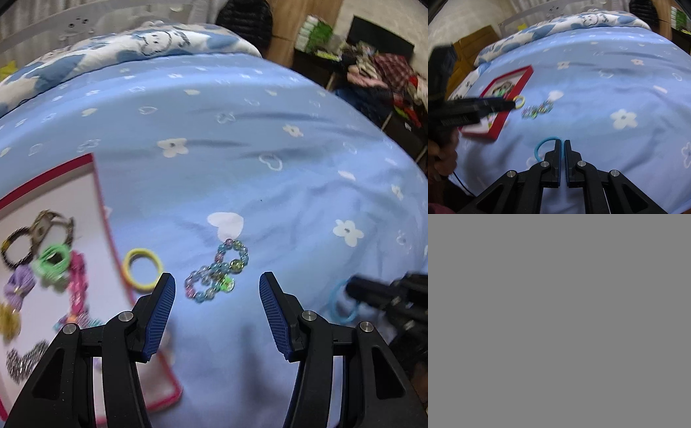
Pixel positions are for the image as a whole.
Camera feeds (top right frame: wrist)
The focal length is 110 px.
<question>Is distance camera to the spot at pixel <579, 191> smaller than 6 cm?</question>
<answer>Nope</answer>
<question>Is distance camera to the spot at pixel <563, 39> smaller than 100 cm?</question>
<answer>Yep</answer>
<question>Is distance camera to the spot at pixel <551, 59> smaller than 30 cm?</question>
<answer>Nope</answer>
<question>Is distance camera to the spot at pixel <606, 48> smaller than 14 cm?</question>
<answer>Nope</answer>
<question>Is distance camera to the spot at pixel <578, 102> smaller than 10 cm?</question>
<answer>Nope</answer>
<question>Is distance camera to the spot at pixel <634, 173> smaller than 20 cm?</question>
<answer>Yep</answer>
